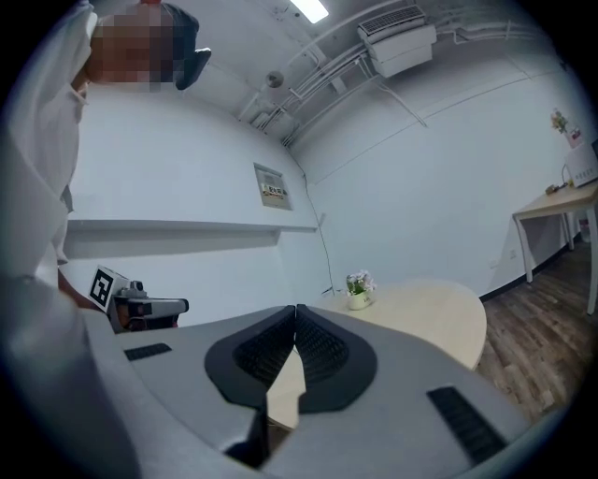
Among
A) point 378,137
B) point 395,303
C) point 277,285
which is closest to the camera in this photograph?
point 395,303

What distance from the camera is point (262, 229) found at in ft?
4.348

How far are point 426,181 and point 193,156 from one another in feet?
7.387

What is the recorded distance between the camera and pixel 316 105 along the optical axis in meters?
1.772

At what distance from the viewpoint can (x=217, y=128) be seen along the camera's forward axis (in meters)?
1.178

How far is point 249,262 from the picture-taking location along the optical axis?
45.34 inches

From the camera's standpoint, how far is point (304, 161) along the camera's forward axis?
217.3 centimetres

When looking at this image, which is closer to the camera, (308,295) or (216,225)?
(216,225)

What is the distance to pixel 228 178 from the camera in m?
1.098

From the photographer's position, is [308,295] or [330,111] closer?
[308,295]

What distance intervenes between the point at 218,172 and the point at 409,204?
193.1 centimetres

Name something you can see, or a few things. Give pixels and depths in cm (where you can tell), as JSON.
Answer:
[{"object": "tabletop", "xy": [439, 313]}, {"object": "small potted plant", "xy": [358, 287], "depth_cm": 66.1}]

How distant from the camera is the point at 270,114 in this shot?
1.631m

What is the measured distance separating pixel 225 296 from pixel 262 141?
76.16 inches

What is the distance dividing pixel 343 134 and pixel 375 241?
157.2 cm

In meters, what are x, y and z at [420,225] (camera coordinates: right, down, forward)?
(1.293, -0.106, 1.268)

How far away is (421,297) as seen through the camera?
18.72 inches

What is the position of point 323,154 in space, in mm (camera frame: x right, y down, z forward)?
(350, -1227, 1964)
